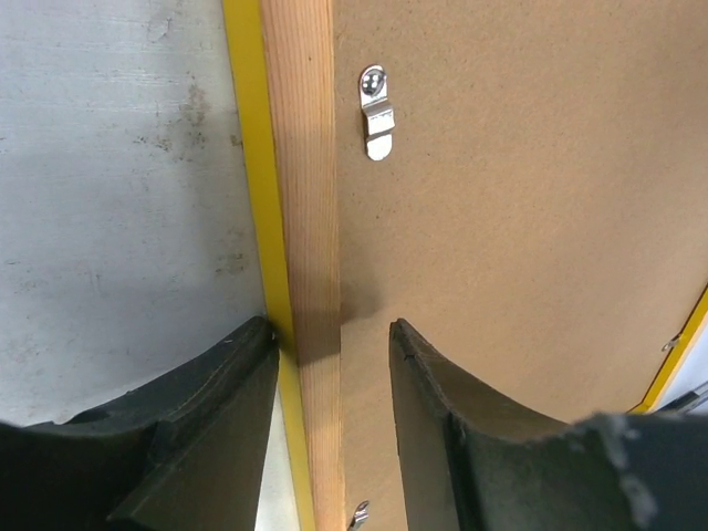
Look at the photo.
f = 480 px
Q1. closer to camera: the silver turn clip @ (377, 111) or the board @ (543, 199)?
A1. silver turn clip

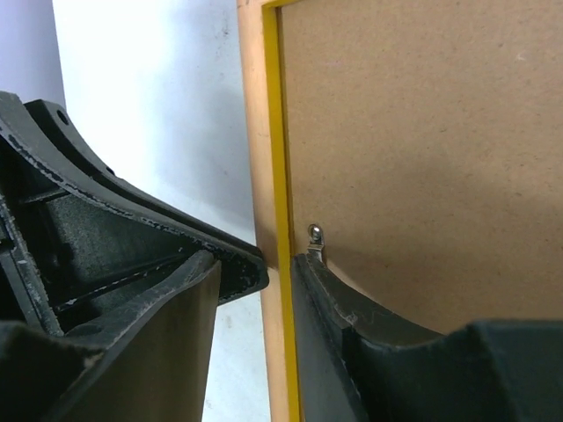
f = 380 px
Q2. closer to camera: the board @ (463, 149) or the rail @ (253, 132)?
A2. board

